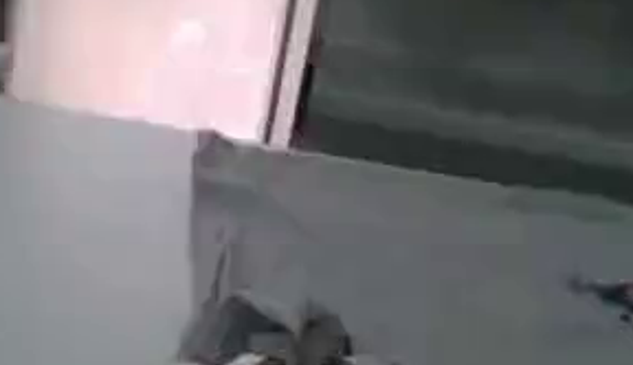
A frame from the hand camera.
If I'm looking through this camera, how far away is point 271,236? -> The camera is 468 mm from point 271,236.
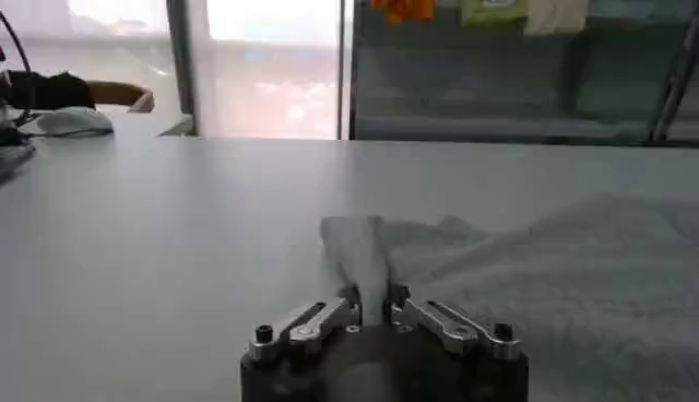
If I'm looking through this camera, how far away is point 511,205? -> The camera is 378 mm from point 511,205.
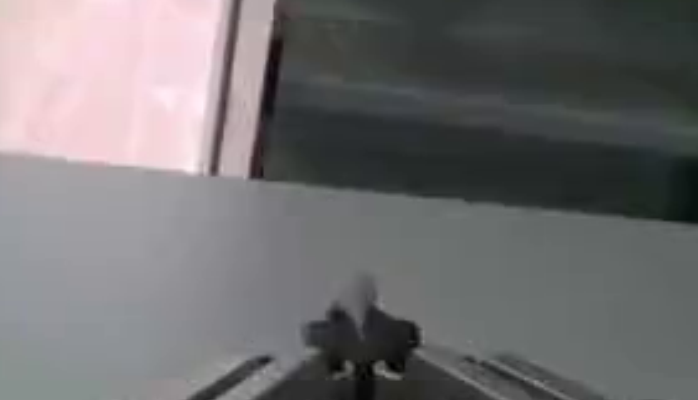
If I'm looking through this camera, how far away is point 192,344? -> The camera is 358 mm from point 192,344.
